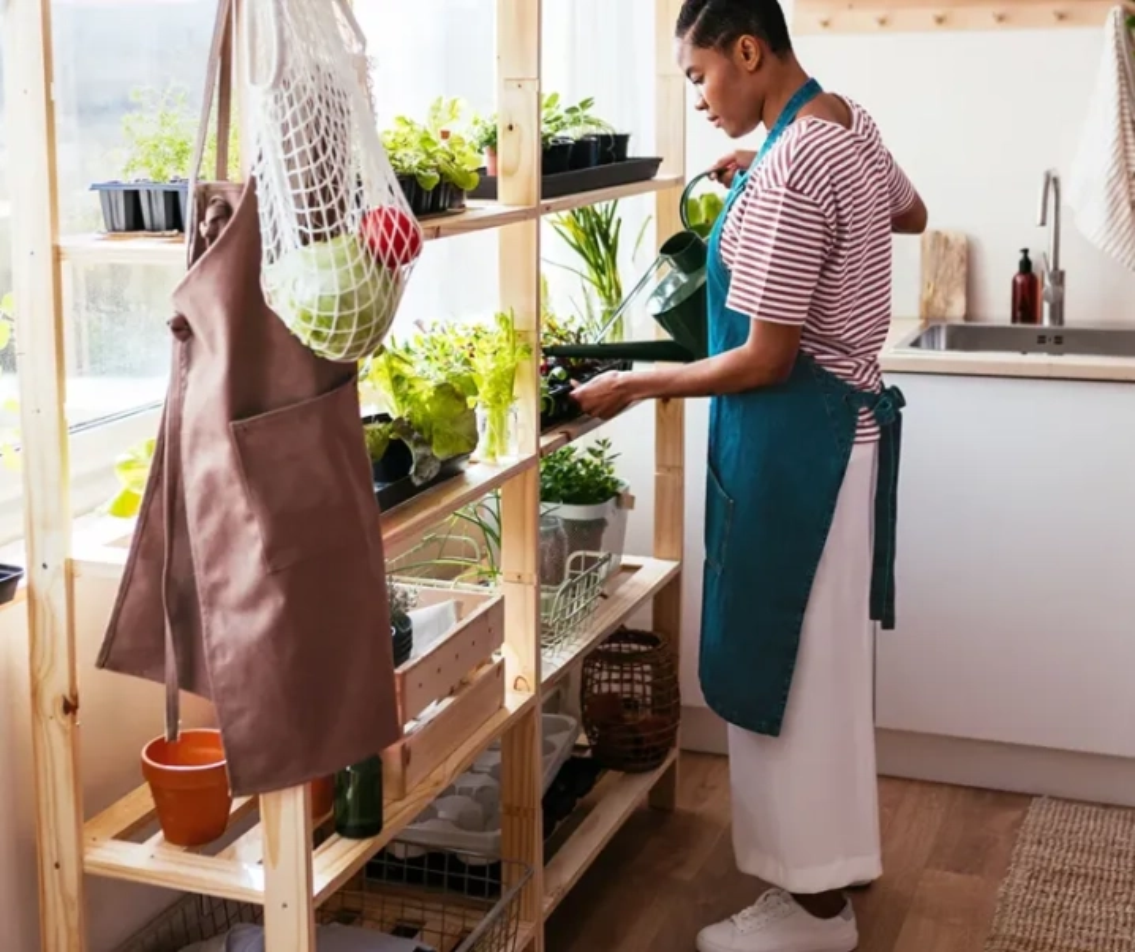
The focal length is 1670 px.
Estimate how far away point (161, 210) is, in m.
1.907
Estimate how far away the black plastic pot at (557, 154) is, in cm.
259.4
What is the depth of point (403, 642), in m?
2.201
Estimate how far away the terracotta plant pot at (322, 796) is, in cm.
216.6
